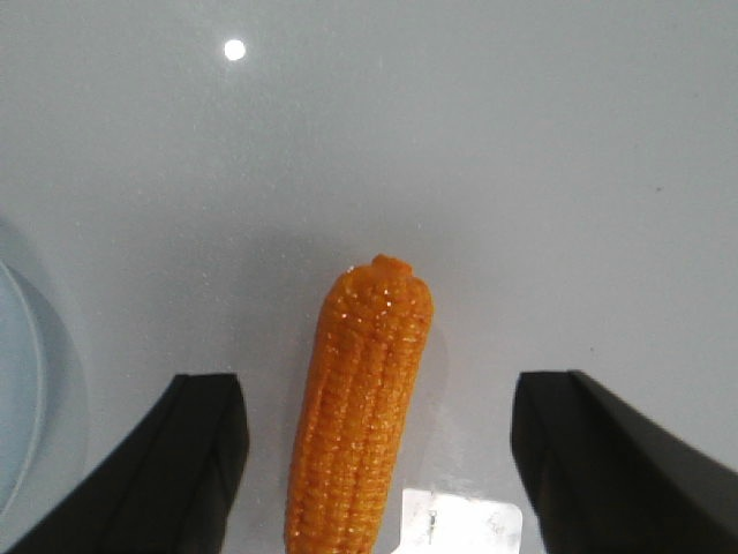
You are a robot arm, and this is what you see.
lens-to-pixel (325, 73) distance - 276 millimetres
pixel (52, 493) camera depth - 248 millimetres
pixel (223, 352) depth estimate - 257 millimetres
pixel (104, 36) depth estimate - 278 millimetres
